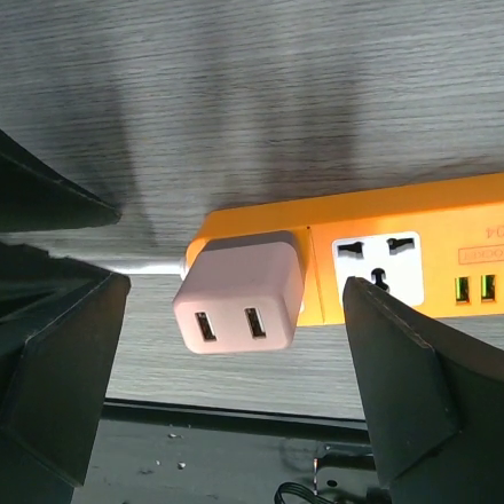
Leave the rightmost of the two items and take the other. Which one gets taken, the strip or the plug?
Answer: The plug
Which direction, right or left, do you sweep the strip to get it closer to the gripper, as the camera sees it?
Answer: Left
